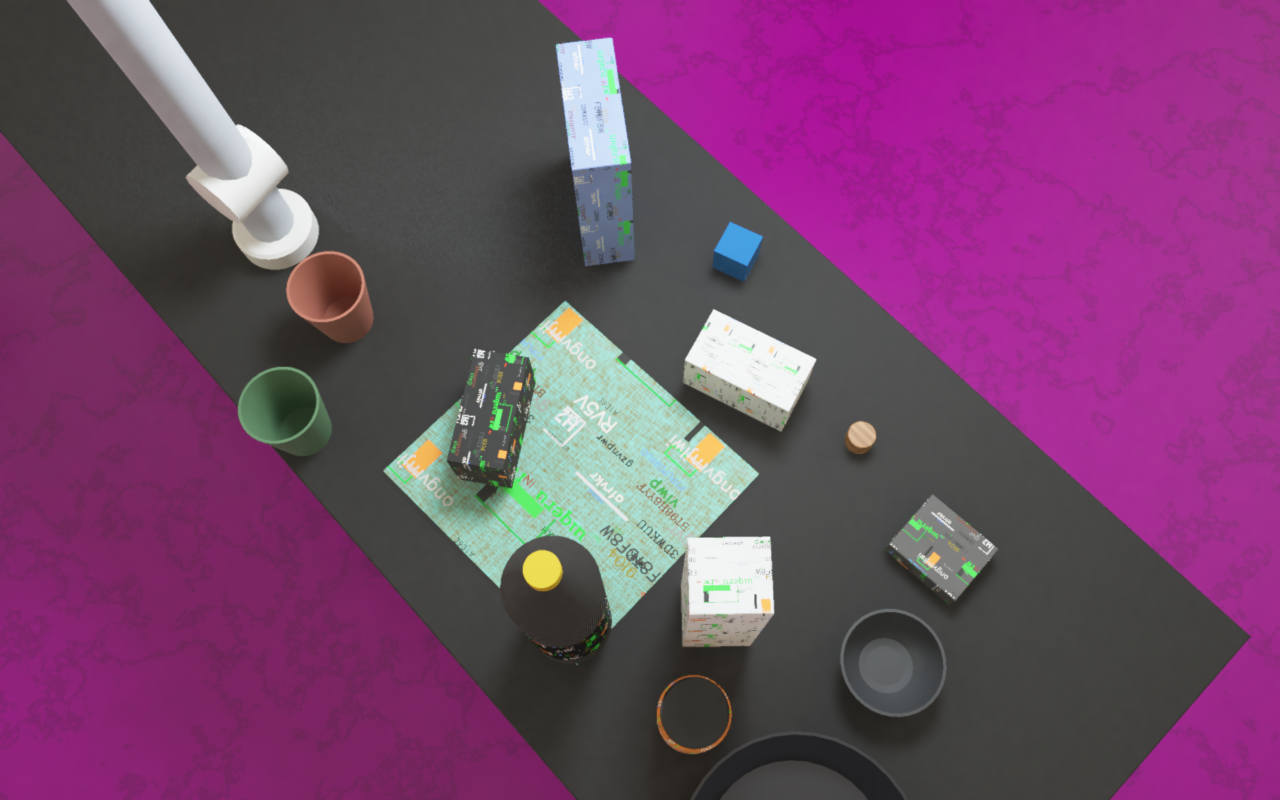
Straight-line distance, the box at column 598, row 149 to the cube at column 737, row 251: 23.3 centimetres.
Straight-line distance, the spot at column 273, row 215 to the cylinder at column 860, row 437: 71.0 centimetres.
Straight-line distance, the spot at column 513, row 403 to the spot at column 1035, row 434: 111.0 centimetres.
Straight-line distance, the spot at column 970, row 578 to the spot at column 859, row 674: 15.5 centimetres.
